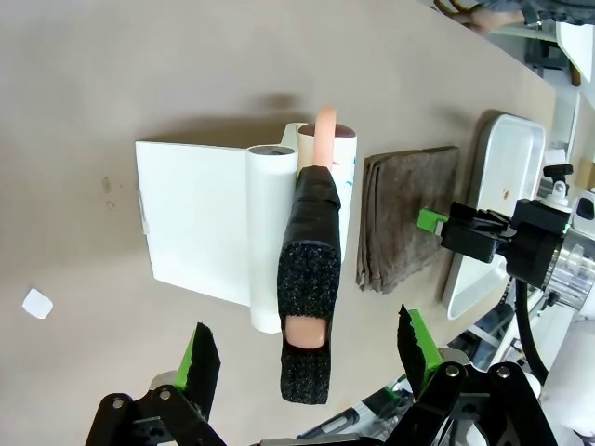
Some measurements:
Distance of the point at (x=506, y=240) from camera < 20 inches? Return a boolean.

true

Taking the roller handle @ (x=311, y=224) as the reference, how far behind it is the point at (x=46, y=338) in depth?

3.4 inches

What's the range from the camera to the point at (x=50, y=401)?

8.5 inches

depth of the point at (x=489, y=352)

85.4 inches

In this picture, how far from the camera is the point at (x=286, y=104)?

9.7 inches

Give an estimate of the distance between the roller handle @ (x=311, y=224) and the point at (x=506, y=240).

10.5 inches

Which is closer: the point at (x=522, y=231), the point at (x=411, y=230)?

the point at (x=522, y=231)

